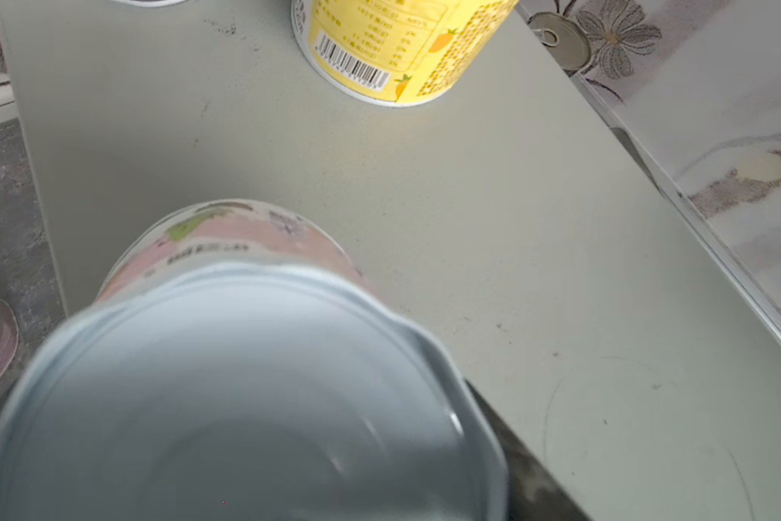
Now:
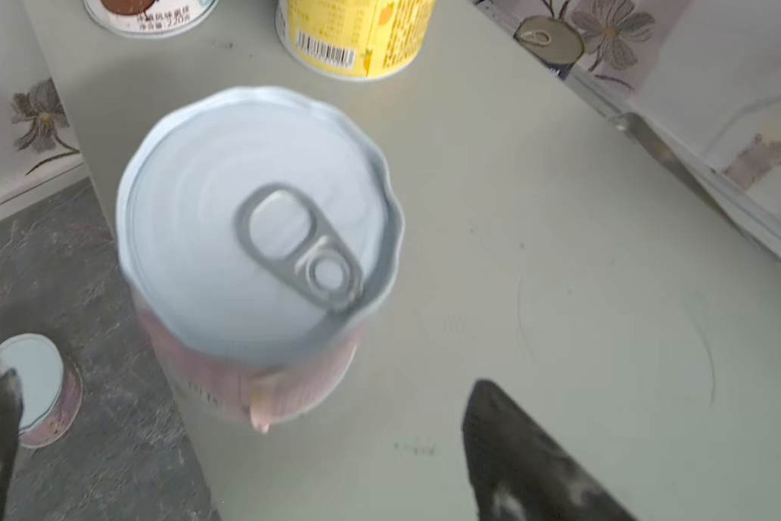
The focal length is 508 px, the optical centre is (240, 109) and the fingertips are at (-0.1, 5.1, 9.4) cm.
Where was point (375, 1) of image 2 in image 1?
[434, 24]
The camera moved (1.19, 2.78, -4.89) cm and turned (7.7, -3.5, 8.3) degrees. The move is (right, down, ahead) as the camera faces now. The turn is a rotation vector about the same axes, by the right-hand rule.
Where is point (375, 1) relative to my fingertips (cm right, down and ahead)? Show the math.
In image 1: (434, 24)
Lens distortion: small
Corrected for the turn = (434, 24) rotated by (-7.7, 3.5, -8.3) degrees = (457, 62)
Parallax in x = 457 − 375 = 82 px
Pixels from centre = 457 − 240 = 217 px
Depth = (focal length × move right − pixels from centre × move ahead) ÷ parallax = (508 × 1.19 − 217 × (-4.89)) ÷ 82 = (604.52 − (-1061.13)) ÷ 82 = 1665.65 ÷ 82 = 20.3 cm
Right of the camera ≈ 5.4 cm
Down from the camera ≈ -4.0 cm
Offset = (right, down, depth) − fingertips = (5.4, -4.0, 20.3) − (-0.1, 5.1, 9.4) = (5.5, -9.1, 10.9) cm
Would the fingertips close on that exact spot? no
